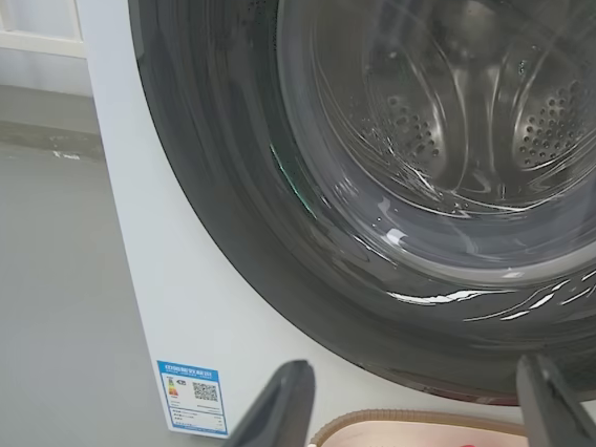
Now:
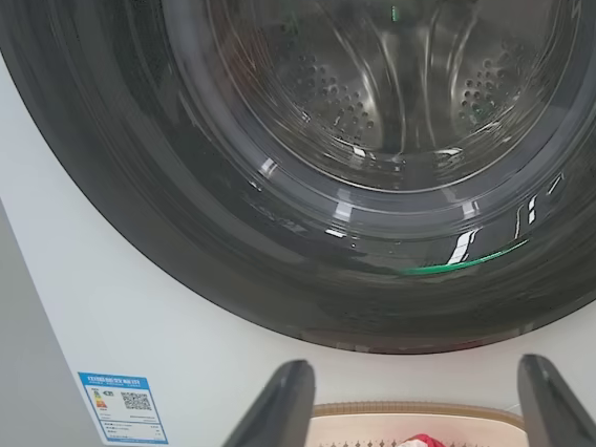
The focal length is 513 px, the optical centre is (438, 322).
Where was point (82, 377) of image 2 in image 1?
[160, 365]
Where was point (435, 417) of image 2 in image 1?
[482, 431]
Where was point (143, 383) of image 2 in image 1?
[214, 375]
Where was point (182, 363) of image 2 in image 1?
[251, 360]
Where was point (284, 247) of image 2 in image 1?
[361, 261]
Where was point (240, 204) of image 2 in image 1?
[326, 220]
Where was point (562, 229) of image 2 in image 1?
out of view
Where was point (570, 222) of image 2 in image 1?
out of view
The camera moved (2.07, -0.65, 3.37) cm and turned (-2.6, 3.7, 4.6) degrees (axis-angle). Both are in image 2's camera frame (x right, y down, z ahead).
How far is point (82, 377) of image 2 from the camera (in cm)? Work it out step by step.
Match in image 1: (160, 365)
Lens distortion: too large to triangulate
Estimated depth ≈ 51.1 cm
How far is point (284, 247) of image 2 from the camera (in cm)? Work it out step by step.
Match in image 1: (361, 261)
Lens distortion: small
With the camera's turn undone = (361, 261) rotated by (2.6, -3.7, -4.6) degrees = (320, 244)
Shift in x = 320 − 284 = 36 px
Pixels from centre = 320 − 438 = -118 px
Depth = (focal length × move right − pixels from centre × move ahead) / shift = (513 × 2.07 − (-118) × 3.37) / 36 = (1061.91 − (-397.66)) / 36 = 1459.57 / 36 = 40.5 cm
